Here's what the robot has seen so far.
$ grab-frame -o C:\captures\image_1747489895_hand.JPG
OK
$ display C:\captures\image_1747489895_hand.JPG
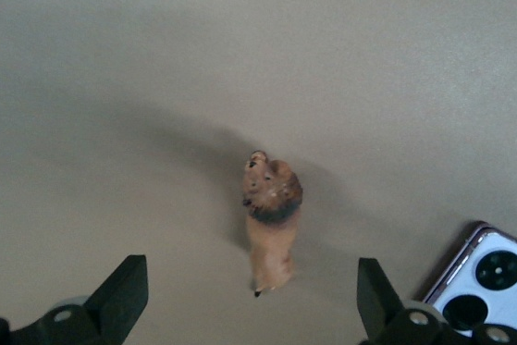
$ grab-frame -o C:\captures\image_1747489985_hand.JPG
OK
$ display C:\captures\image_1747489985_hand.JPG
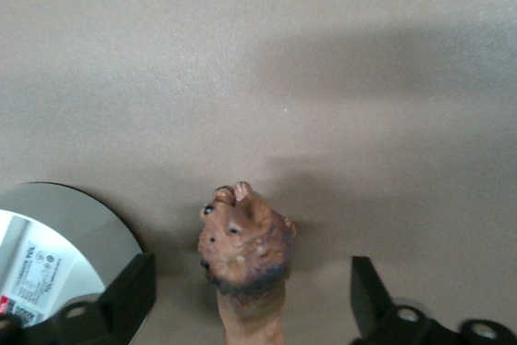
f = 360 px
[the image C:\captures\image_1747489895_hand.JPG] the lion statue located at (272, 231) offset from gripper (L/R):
right: 0.8 cm
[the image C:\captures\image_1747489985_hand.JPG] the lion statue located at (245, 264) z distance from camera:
11.4 cm
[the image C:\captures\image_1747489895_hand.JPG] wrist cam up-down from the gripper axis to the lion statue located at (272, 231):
up: 1.2 cm
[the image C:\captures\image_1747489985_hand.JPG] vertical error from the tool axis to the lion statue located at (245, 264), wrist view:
up: 2.9 cm
